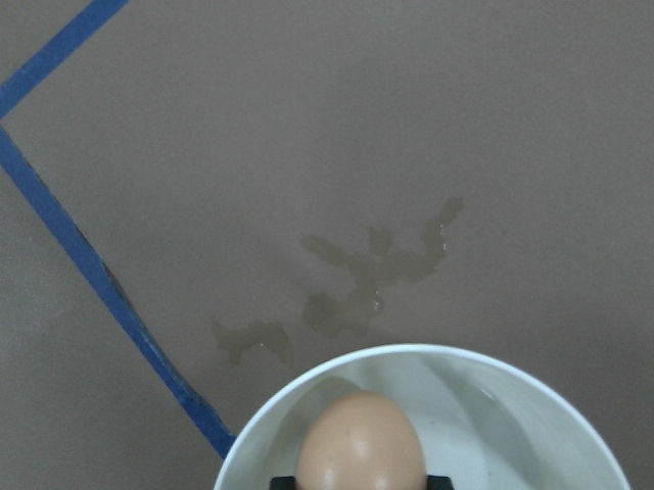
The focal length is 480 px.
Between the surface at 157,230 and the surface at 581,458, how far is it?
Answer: 163 mm
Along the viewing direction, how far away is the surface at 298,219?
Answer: 180 mm
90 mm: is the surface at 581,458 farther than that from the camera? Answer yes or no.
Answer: Yes
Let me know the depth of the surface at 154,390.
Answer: 187 mm
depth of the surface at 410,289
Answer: 176 mm
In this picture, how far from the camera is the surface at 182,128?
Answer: 184 mm
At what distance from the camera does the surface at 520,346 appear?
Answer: 173 mm
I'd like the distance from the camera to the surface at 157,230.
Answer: 186 mm
